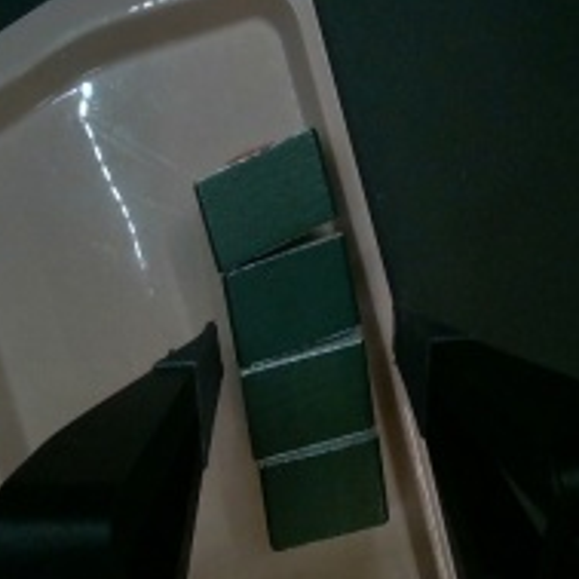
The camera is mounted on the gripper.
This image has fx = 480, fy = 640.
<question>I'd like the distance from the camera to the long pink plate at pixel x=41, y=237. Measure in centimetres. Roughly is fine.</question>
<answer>~17 centimetres</answer>
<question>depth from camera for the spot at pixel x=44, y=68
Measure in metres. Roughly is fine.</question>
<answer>~0.16 metres</answer>
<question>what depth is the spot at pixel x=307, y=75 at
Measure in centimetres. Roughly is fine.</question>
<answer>~16 centimetres</answer>
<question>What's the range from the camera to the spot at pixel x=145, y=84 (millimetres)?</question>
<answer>~167 millimetres</answer>
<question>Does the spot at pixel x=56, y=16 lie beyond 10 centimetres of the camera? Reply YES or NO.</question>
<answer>YES</answer>
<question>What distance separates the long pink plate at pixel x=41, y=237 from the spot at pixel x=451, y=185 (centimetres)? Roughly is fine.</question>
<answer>~15 centimetres</answer>
